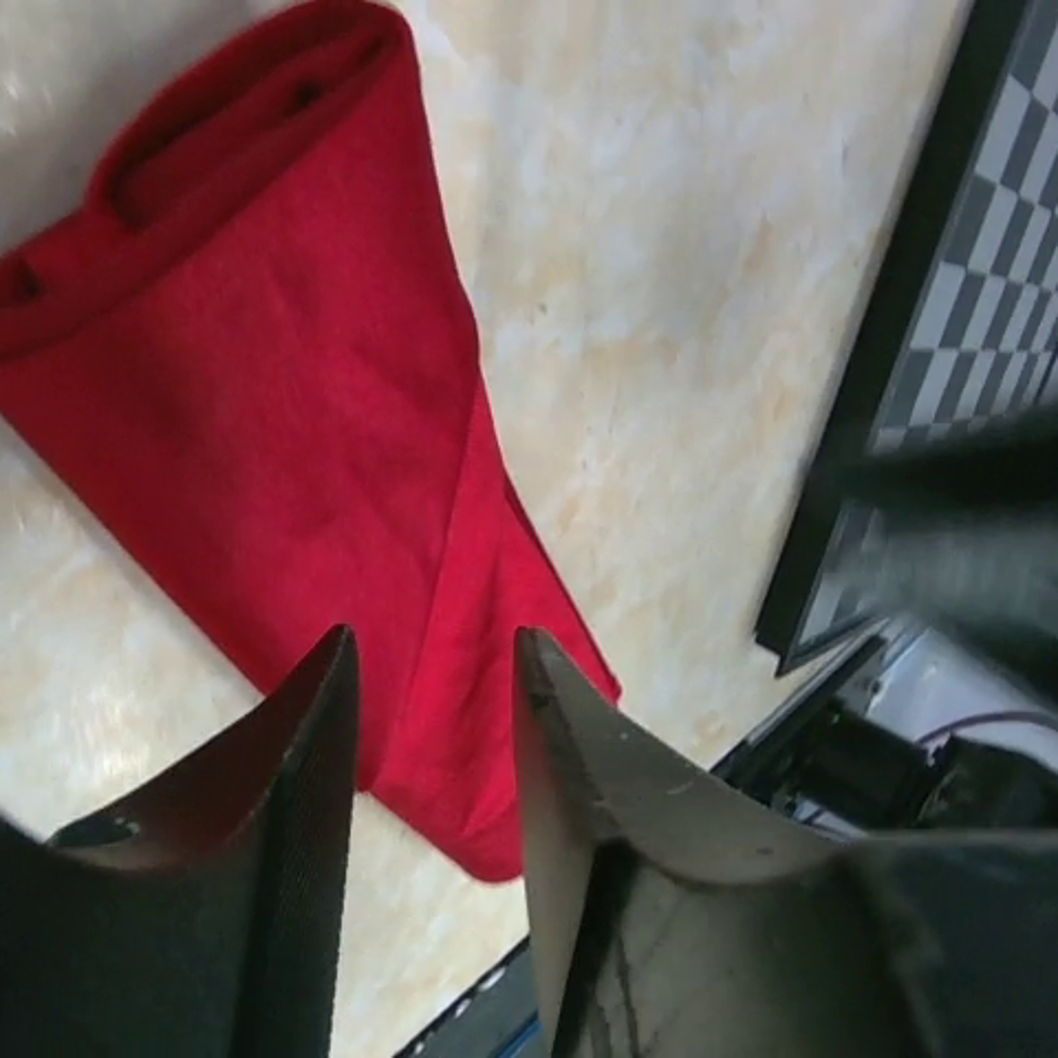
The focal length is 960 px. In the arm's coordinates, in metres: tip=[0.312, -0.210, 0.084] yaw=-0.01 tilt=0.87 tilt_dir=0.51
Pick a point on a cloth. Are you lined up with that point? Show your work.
Cloth: at (217, 342)
Spot straight below the gripper: (260, 553)
Error right in the image ≈ -0.007 m
Error up in the image ≈ 0.043 m
Image right, in the arm's axes = (cos(yaw), sin(yaw)) = (cos(-0.01), sin(-0.01)) = (1.000, -0.010)
Image up, in the arm's axes = (-sin(yaw), cos(yaw)) = (0.010, 1.000)
Move = error right * image right + error up * image up = -0.007 * (1.000, -0.010) + 0.043 * (0.010, 1.000) = (-0.007, 0.043) m
Goal = tip + move = (0.312, -0.210) + (-0.007, 0.043) = (0.305, -0.167) m
Distance to move = sqrt((-0.007)^2 + 0.043^2) = 0.044 m
Lined up (within 0.02 m)? 0.044 >= 0.02, so no
